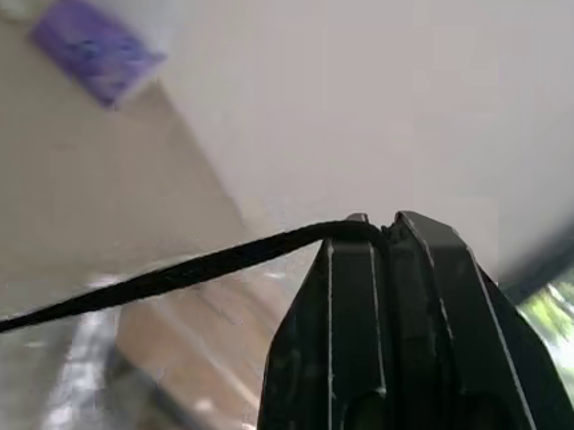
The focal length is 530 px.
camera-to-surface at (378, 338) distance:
6.5cm.
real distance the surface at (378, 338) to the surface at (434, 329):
0.7cm.
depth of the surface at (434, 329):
6.5cm.
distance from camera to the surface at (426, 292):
6.9cm.
